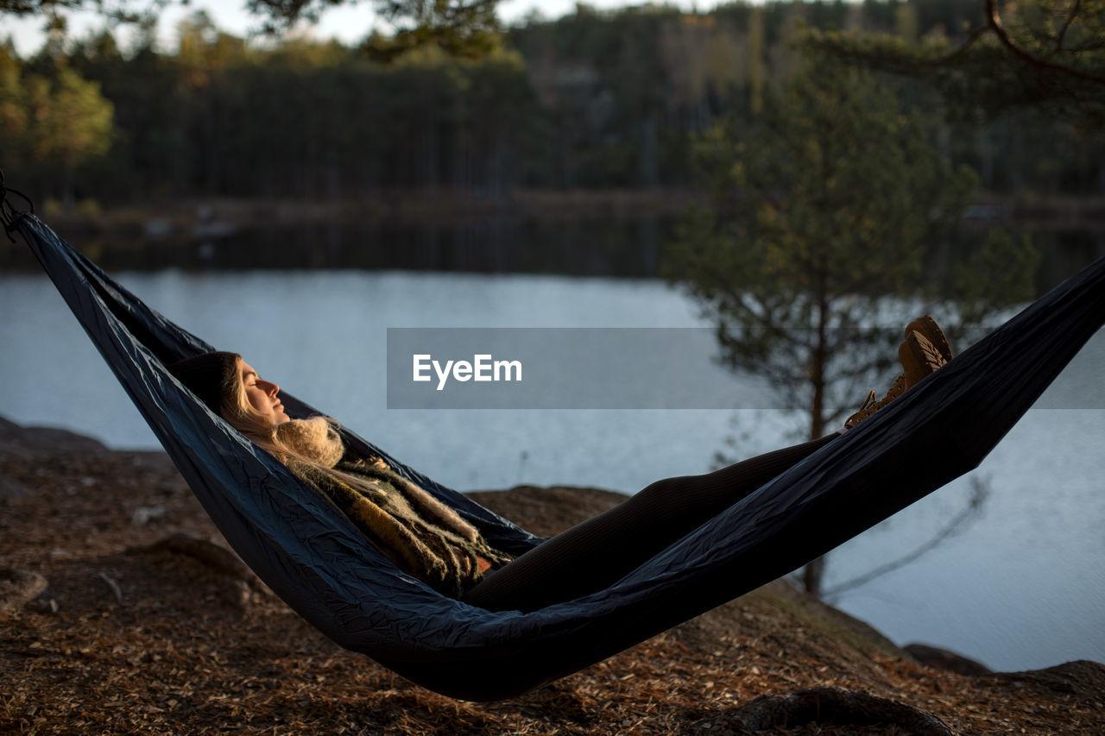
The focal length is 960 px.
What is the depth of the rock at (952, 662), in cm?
348.1
